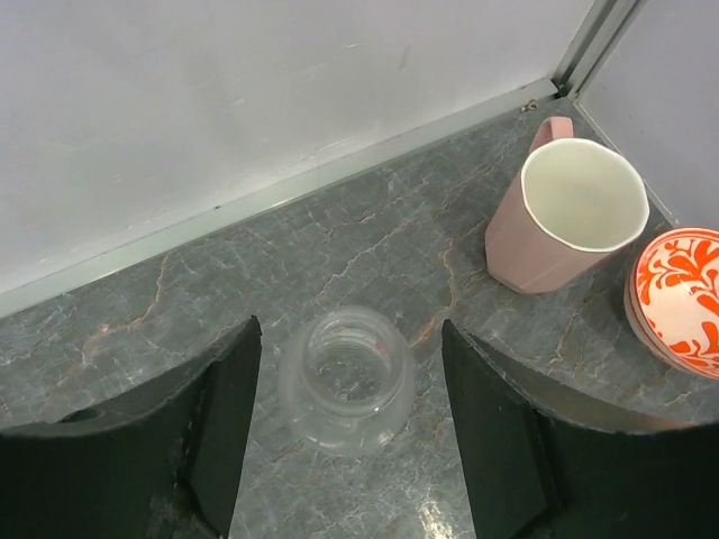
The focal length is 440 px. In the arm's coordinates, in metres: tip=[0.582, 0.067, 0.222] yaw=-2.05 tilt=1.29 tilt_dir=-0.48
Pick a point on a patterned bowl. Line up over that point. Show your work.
Patterned bowl: at (672, 283)
Spot straight below the gripper: (351, 405)
Error right in the picture ≈ 0.263 m
Error up in the picture ≈ 0.093 m
Picture right, in the arm's axes = (cos(yaw), sin(yaw)) = (cos(-2.05), sin(-2.05)) = (-0.461, -0.887)
Picture up, in the arm's axes = (-sin(yaw), cos(yaw)) = (0.887, -0.461)
Move = error right × picture right + error up × picture up = 0.263 × (-0.461, -0.887) + 0.093 × (0.887, -0.461) = (-0.039, -0.276) m
Target = tip + move = (0.582, 0.067) + (-0.039, -0.276) = (0.543, -0.209) m
Distance to move = √((-0.039)² + (-0.276)²) = 0.279 m
Lined up to begin with (within 0.02 m)? 0.279 ≥ 0.02, so no
